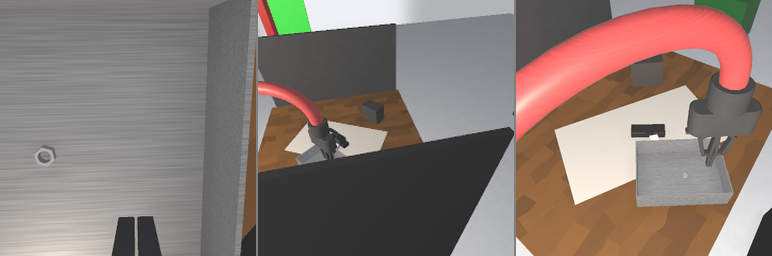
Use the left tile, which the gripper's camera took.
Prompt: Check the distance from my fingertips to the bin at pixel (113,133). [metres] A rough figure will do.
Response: 0.07

